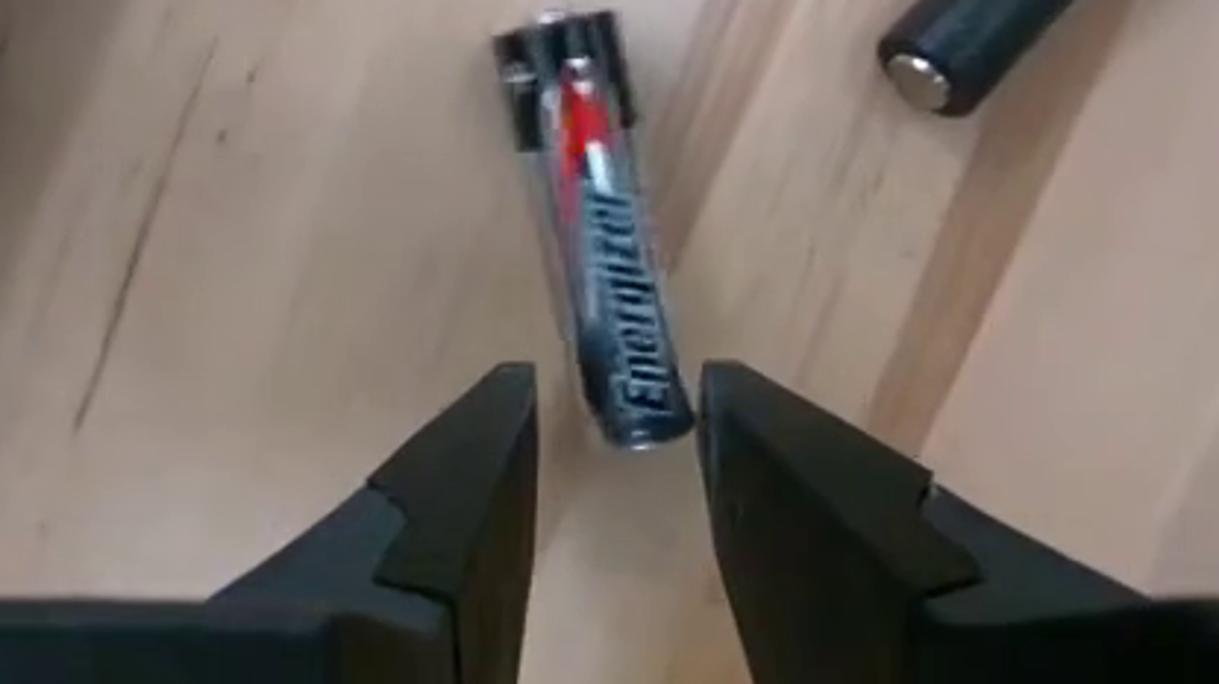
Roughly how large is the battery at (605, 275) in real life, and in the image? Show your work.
Physical span: about 4.6 cm
Endpoints: (550, 12), (641, 446)
Apparent span = sqrt((641 - 550)^2 + (446 - 12)^2) = 443 px
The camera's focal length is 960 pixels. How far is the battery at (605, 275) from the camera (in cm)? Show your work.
Distance from the camera = focal length * physical span / apparent span = 960 * 4.6 / 443 = 10.0 cm
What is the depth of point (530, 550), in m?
0.090
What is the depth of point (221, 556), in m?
0.108
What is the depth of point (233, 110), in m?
0.101
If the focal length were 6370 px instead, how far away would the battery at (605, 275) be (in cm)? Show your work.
Distance from the camera = focal length * physical span / apparent span = 6370 * 4.6 / 443 = 66.1 cm
